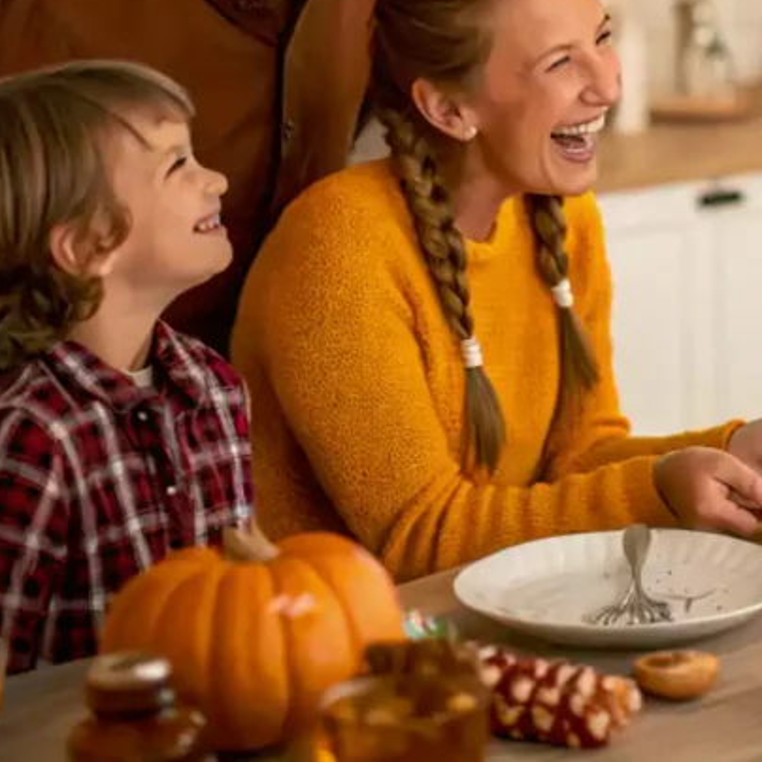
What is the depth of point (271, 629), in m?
1.681
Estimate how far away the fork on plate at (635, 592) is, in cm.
202.5
